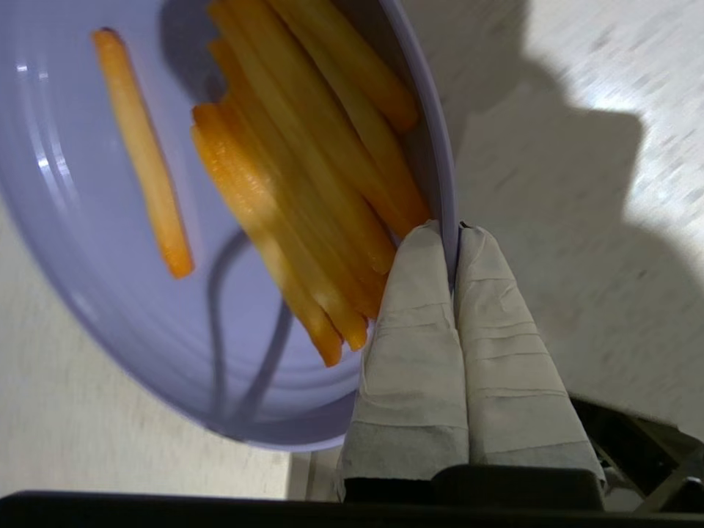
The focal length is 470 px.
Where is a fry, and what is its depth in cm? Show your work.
Pixel: (127, 105)
Opposite edges: (104, 29), (184, 275)
Span in pixels = sqrt((184 - 104)^2 + (275 - 29)^2) = 259 px
Physical span ≈ 9.4 cm
Distance = focal length * physical span / span in pixels = 470 * 9.4 / 259 = 17.1 cm
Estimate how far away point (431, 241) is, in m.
0.121
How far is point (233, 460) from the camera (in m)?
0.270
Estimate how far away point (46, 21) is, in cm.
16.9
